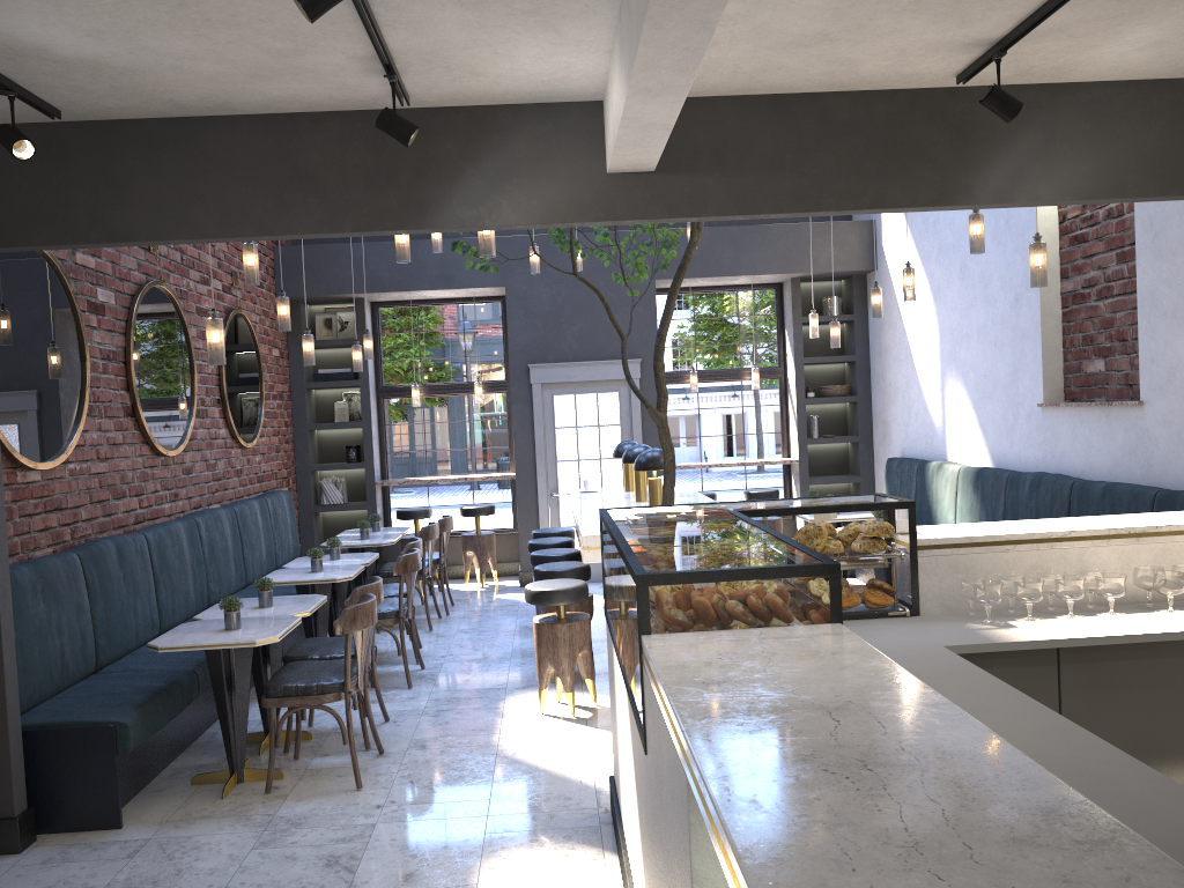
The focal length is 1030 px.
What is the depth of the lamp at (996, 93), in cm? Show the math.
Opposite edges: (993, 60), (1018, 114)
True size ≈ 22.1 cm
Size in pixels = √((1018 - 993)² + (114 - 60)²) = 60 px
Depth = focal length · true size / size in pixels = 1030 · 22.1 / 60 = 379.4 cm
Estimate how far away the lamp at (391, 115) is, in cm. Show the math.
Opposite edges: (390, 79), (409, 146)
True size ≈ 25.4 cm
Size in pixels = √((409 - 390)² + (146 - 79)²) = 70 px
Depth = focal length · true size / size in pixels = 1030 · 25.4 / 70 = 373.7 cm
